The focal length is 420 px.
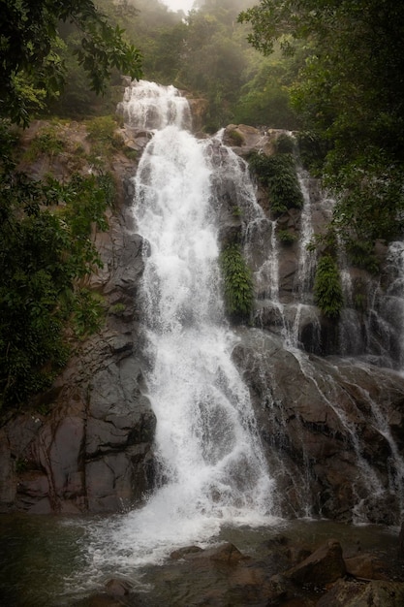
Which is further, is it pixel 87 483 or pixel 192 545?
pixel 87 483

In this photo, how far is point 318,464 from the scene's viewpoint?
1127cm

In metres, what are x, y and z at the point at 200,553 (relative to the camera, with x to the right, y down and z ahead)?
(-0.04, 4.69, 7.86)

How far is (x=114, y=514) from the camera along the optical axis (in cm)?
990

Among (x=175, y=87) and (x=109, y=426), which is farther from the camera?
(x=175, y=87)

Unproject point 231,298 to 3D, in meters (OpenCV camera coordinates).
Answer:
(1.11, -0.20, 15.98)

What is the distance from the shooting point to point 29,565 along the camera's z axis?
24.0 feet

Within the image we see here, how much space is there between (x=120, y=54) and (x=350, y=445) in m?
10.7

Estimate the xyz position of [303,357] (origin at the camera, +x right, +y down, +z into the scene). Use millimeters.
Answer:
(3421, 1808, 14070)

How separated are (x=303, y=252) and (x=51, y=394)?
11380 millimetres

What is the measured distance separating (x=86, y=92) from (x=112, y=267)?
13.5 m

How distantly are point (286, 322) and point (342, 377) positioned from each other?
312 cm

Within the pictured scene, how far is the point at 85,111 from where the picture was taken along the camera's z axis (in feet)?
77.8

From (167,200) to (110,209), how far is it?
2819mm

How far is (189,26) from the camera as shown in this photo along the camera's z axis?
32.5 m

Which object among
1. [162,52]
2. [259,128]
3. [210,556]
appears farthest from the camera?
[162,52]

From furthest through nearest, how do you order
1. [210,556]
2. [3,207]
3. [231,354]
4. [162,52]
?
[162,52]
[231,354]
[210,556]
[3,207]

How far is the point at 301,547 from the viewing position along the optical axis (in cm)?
827

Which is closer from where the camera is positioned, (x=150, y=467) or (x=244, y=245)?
(x=150, y=467)

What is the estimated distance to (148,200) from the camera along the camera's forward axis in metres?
19.1

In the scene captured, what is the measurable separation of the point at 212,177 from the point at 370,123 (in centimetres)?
1204

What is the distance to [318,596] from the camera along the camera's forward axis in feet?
20.9

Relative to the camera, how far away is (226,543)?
795 centimetres
